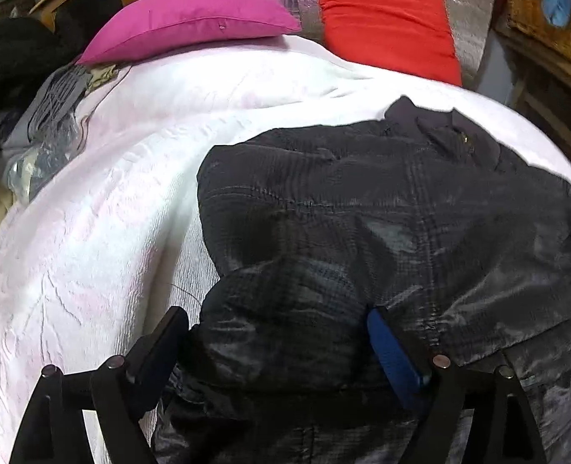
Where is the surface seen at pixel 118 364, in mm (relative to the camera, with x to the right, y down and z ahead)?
(-53, 42, 61)

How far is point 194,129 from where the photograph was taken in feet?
1.020

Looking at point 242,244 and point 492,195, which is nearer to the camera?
point 242,244

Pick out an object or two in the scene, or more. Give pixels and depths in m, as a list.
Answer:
- dark jacket (381,212): 0.150 m
- bunched jacket sleeve (277,308): 0.098 m

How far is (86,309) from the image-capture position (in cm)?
15.3

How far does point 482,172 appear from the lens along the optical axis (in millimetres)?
193

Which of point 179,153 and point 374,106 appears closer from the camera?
point 179,153

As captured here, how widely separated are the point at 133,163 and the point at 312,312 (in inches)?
11.15

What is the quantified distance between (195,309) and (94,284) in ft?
0.327

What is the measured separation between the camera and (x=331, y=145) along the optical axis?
222mm

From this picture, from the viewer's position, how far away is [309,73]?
1.176 ft

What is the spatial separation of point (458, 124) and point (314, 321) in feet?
1.070

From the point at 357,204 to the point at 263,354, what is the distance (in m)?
0.105

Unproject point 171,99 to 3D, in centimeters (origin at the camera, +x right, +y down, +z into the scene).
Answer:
(-18.8, -22.4, 35.6)

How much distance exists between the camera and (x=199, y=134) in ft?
0.979

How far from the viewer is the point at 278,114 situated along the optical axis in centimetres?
32.4

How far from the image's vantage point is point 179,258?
18.2cm
